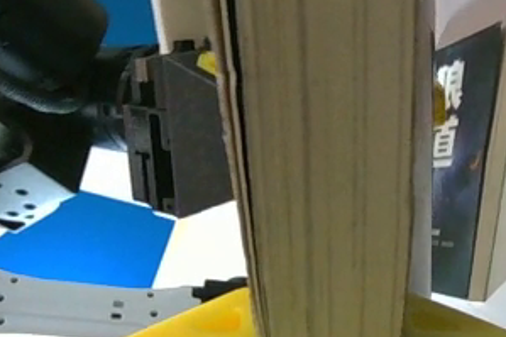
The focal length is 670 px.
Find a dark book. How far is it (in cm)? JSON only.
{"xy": [476, 253], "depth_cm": 47.1}
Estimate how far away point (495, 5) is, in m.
0.576
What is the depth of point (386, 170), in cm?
6.3
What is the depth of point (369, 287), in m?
0.066
